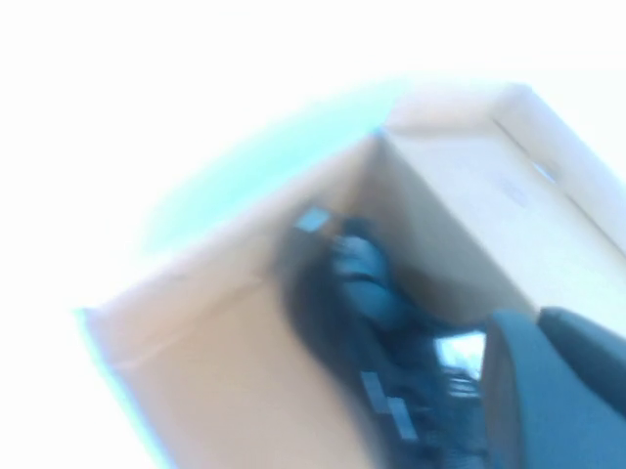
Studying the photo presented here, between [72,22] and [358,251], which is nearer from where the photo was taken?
[358,251]

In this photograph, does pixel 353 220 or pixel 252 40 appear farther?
pixel 252 40

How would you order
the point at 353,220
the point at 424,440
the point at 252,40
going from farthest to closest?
the point at 252,40 → the point at 353,220 → the point at 424,440

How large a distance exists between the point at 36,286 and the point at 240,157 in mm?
183

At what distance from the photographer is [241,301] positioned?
1.426 ft

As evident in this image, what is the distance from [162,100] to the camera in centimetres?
49.9

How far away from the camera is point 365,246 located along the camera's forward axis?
16.33 inches

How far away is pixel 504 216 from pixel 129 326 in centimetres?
25.0

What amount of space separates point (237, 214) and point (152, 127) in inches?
7.53

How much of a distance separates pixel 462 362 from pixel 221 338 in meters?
0.17

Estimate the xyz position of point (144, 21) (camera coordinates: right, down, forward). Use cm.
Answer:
(-14.3, -19.5, 52.8)

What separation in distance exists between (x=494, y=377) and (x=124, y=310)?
10.48 inches

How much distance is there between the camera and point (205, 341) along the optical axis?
1.377 ft

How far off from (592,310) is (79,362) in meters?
0.34

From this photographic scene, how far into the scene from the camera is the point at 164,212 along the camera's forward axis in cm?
45.9

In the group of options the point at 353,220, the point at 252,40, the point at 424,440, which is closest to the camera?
the point at 424,440

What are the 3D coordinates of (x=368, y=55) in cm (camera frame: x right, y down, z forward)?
(6.0, -17.4, 55.2)

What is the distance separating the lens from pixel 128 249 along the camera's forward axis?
0.44m

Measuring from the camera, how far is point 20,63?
1.615 feet

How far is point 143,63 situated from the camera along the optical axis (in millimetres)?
511

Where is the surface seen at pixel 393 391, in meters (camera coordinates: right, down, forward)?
(0.055, 0.093, 0.363)

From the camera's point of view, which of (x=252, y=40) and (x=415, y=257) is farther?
(x=252, y=40)

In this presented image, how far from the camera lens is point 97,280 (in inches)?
16.96
